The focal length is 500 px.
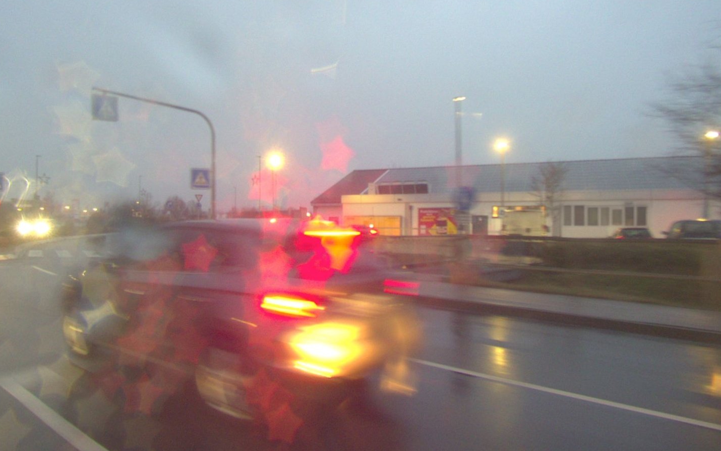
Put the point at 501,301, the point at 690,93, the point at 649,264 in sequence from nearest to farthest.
1. the point at 501,301
2. the point at 690,93
3. the point at 649,264

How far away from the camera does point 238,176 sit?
20197 millimetres

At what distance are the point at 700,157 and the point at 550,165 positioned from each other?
1540 cm

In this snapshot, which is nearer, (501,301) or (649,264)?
(501,301)

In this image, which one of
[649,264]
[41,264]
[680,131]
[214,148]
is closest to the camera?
[680,131]

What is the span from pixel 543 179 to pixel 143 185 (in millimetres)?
28303

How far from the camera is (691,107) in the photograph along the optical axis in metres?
14.2

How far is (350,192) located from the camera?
5909cm

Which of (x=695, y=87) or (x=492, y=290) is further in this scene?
(x=695, y=87)

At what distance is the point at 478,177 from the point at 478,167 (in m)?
0.22

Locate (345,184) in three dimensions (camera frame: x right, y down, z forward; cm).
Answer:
(-204, -494, 6251)

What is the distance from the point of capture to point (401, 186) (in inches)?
1896

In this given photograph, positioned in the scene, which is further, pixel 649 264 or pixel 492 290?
pixel 649 264

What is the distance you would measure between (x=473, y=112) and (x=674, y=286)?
297 inches

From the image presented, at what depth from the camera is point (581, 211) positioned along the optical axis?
41.5m

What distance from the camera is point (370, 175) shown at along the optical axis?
6592cm

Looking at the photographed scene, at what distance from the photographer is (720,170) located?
14.7 m

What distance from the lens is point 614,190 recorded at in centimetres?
4049

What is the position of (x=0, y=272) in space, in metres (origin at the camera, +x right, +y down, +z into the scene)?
(-12.60, 1.59, 16.42)

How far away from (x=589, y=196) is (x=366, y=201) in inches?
721

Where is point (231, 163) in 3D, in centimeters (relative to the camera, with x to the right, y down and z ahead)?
(-528, -248, 2010)

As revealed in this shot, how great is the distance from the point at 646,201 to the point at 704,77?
95.2 ft

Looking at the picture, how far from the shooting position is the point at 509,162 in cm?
1181
